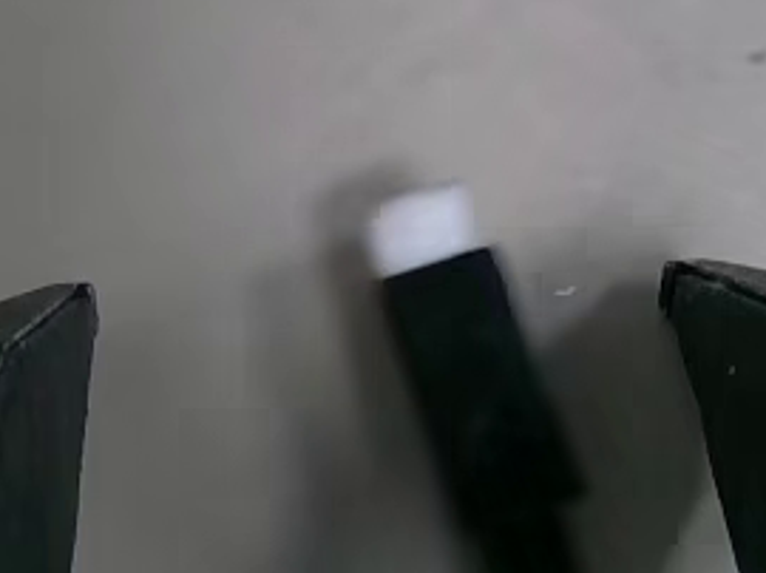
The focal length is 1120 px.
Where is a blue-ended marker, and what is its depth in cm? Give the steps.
Location: (500, 449)
Edges: (451, 509), (575, 468)
Size in pixels = sqrt((575 - 451)^2 + (509 - 468)^2) = 131 px
Physical size: about 1.1 cm
Distance from the camera = focal length * physical size / size in pixels = 1120 * 1.1 / 131 = 9.4 cm
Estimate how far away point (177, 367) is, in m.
0.109
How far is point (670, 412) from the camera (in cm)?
10.4
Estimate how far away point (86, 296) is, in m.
0.099
